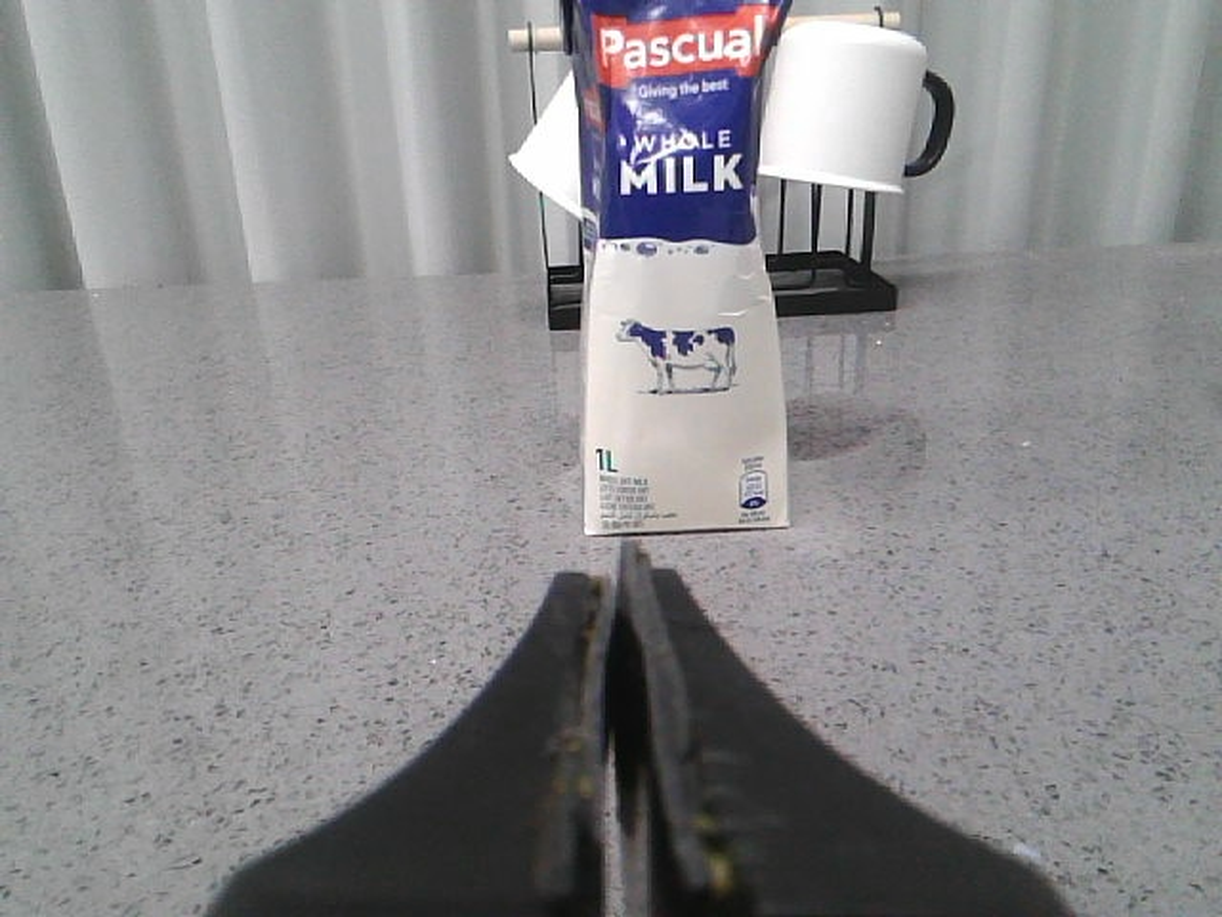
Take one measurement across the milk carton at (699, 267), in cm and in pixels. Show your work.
Real size ≈ 5.7 cm
Endpoints: (587, 267), (764, 267)
Size in pixels = 764 − 587 = 177 px
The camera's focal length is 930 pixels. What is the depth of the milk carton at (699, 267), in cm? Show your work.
Depth = focal length × real size ÷ size in pixels = 930 × 5.7 ÷ 177 = 29.9 cm
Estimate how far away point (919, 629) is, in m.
0.28
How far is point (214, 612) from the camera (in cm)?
30.7
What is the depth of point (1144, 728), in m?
0.24
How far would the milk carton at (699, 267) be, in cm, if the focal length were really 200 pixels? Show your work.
Depth = focal length × real size ÷ size in pixels = 200 × 5.7 ÷ 177 = 6.4 cm
